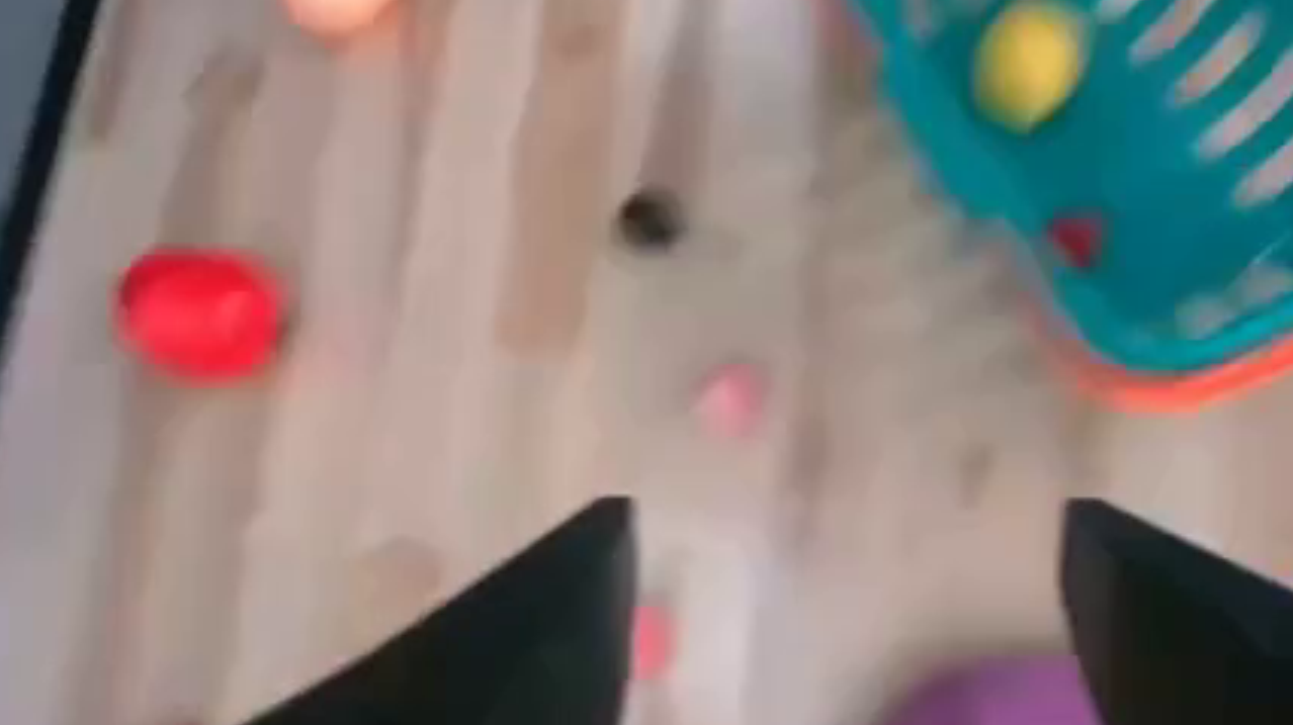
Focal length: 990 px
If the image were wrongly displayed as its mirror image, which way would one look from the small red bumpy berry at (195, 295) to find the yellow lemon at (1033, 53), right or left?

left

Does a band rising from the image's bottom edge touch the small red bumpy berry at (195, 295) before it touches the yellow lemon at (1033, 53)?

yes

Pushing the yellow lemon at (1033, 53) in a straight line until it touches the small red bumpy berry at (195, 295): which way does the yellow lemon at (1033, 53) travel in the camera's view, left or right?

left

